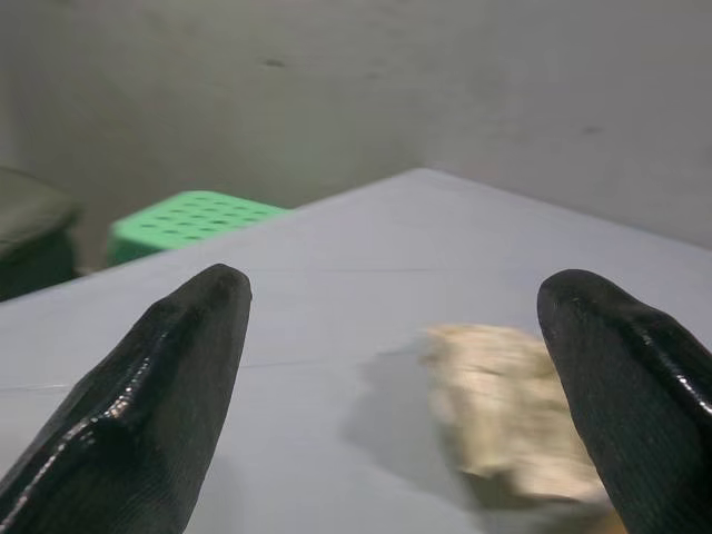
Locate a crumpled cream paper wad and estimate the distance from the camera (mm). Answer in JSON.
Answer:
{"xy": [505, 406], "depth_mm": 179}

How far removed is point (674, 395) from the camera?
0.062 metres

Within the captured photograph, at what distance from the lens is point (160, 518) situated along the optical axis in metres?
0.065

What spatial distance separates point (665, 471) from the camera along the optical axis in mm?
64

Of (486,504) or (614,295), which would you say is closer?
(614,295)

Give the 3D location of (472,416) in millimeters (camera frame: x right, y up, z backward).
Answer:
(47, -62, -184)

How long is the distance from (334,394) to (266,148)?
809 millimetres

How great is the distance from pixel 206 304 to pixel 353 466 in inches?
4.57

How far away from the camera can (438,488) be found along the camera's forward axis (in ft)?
0.542

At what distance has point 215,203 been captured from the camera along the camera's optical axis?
79.4 cm

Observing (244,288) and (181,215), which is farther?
(181,215)

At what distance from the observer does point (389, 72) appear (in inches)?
31.57

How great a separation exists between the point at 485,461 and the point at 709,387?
0.124 m

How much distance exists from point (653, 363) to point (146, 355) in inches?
2.90

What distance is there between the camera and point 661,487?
65 mm

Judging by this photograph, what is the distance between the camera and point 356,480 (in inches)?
6.43

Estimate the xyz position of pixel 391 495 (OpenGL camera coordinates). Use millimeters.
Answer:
(12, -82, -160)

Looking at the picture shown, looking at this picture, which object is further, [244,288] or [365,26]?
[365,26]
